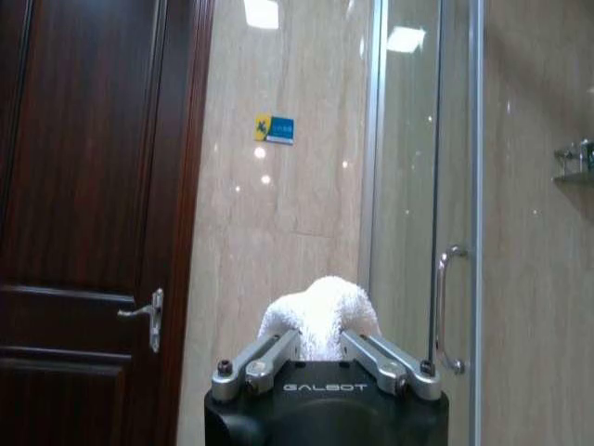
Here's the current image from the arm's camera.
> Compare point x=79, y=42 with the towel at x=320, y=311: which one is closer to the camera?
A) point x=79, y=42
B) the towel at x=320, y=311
B
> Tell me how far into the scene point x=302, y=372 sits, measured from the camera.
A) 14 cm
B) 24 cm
A
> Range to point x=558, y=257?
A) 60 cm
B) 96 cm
B
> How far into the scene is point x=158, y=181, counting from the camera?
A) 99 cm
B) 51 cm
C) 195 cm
A
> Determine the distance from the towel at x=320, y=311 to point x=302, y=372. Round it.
4 cm
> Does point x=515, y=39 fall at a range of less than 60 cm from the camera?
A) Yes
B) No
B
